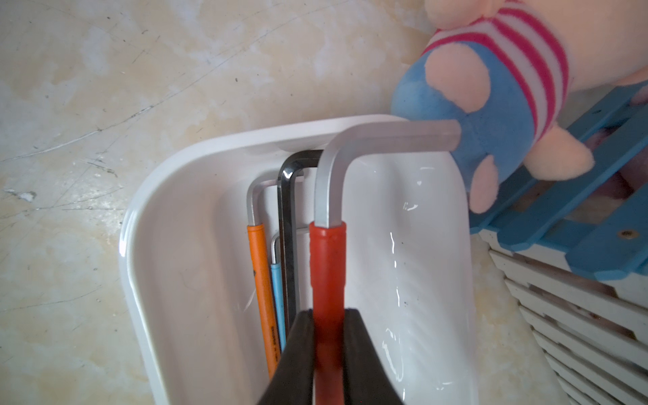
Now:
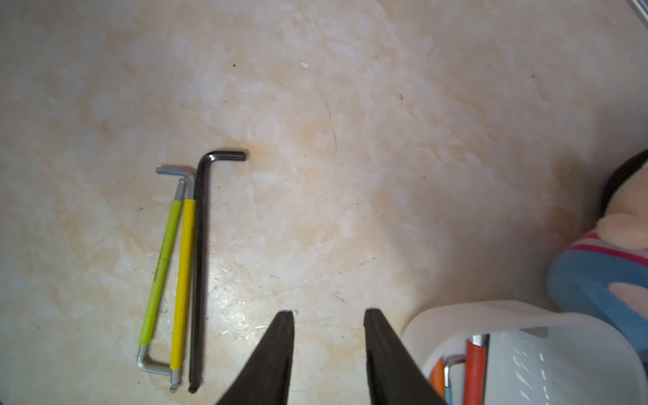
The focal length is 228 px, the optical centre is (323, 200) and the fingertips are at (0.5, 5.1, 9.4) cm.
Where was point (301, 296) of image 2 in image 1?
[37, 170]
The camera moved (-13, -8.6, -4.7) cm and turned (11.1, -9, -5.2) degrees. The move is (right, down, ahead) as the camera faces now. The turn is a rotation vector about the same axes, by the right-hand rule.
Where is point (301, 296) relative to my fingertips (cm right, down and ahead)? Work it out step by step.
In image 1: (37, 170)
Lens distortion: small
Without the rotation = (37, 170) rotated by (-11.1, 9, 5.2) degrees = (119, 196)
Parallax in x = 119 − 301 = -182 px
Pixels from centre = 119 − 323 = -204 px
Depth = (focal length × move right − pixels from centre × move ahead) ÷ parallax = (228 × (-13) − (-204) × (-4.7)) ÷ (-182) = (-2964 − 958.8) ÷ (-182) = -3922.8 ÷ (-182) = 21.6 cm
Right of the camera ≈ -2.1 cm
Down from the camera ≈ 8.5 cm
From the fingertips = (right, down, depth) − fingertips = (-2.1, 8.5, 21.6) − (0.5, 5.1, 9.4) = (-2.6, 3.4, 12.2) cm
Is that point where the fingertips would close? no
